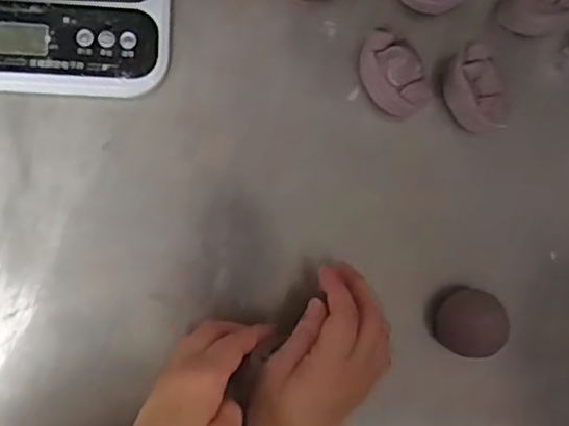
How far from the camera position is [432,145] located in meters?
0.487

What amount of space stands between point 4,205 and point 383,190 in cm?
27.7

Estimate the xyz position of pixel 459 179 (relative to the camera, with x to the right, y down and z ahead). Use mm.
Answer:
(136, -26, 485)

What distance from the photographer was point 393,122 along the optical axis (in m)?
0.486

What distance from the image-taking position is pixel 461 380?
480 millimetres

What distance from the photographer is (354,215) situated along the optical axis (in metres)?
0.486

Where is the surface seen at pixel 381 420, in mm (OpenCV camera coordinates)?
(75, 161, 485)

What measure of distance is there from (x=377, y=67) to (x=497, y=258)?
6.90 inches

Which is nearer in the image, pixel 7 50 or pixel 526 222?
pixel 7 50

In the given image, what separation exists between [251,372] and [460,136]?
0.781 feet

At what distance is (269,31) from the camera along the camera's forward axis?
0.470 m

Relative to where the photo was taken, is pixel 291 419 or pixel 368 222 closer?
pixel 291 419

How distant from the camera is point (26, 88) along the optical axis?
1.458ft

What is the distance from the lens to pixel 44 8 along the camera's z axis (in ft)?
1.436

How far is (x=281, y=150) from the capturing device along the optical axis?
1.568 feet

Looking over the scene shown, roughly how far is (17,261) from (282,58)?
0.241m

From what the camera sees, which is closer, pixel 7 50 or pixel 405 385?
pixel 7 50

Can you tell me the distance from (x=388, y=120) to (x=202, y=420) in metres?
0.259

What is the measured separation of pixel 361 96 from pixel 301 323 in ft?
0.601

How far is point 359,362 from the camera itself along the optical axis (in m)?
0.414

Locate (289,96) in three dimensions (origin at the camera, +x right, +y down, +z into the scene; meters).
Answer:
(0.004, -0.088, 0.477)
